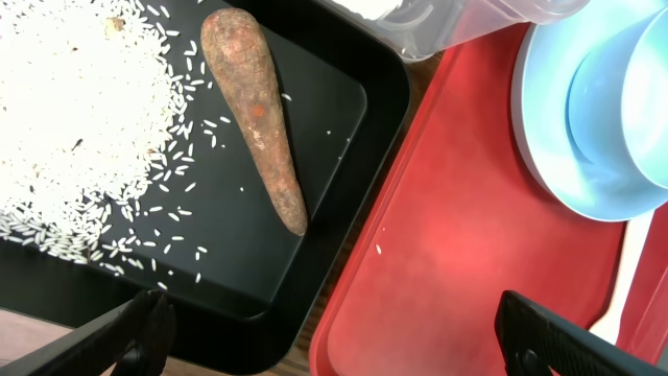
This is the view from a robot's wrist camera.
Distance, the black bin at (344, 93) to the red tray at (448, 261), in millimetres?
approximately 138 millimetres
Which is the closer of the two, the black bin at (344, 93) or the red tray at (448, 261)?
the black bin
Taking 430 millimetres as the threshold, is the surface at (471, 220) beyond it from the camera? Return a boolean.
false
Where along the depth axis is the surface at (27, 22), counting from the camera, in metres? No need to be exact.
approximately 0.16 metres
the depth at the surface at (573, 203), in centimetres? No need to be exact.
approximately 25 centimetres
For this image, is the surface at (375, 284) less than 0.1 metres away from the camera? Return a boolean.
false
